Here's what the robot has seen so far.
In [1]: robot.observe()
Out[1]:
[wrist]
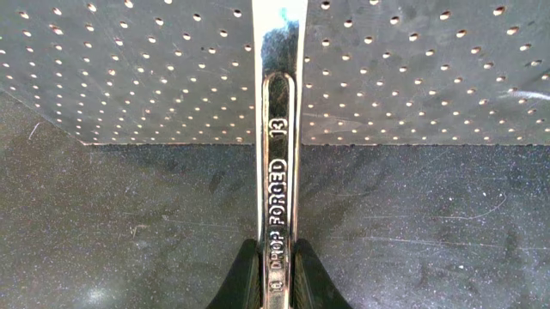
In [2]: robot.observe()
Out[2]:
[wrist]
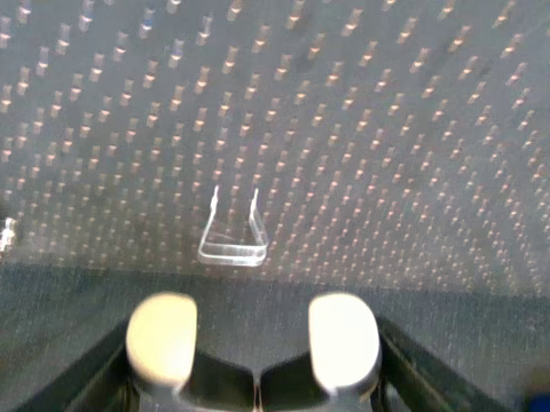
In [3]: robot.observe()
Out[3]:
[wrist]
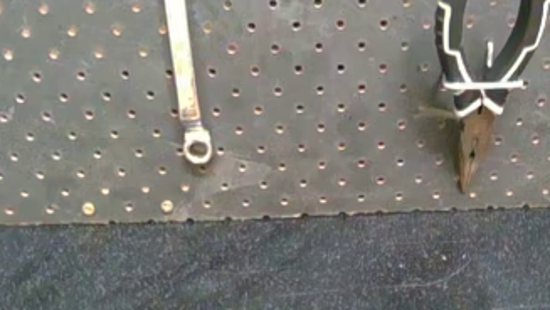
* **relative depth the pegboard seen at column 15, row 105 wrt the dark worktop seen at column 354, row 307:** 2.0 inches
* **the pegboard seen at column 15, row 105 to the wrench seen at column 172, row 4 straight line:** 4.8 inches
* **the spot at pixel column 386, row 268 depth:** 12.8 inches
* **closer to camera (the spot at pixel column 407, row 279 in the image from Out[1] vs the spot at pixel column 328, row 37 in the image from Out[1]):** the spot at pixel column 328, row 37 in the image from Out[1]
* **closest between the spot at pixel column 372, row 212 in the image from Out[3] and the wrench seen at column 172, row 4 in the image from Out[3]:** the wrench seen at column 172, row 4 in the image from Out[3]
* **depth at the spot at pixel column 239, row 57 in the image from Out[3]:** 13.0 inches
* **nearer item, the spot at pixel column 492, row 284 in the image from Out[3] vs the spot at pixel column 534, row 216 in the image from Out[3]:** the spot at pixel column 492, row 284 in the image from Out[3]
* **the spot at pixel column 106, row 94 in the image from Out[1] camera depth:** 10.0 inches
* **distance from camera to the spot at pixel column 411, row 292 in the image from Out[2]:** 14.9 inches
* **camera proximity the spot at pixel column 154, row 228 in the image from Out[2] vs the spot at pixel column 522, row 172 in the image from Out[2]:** the spot at pixel column 522, row 172 in the image from Out[2]
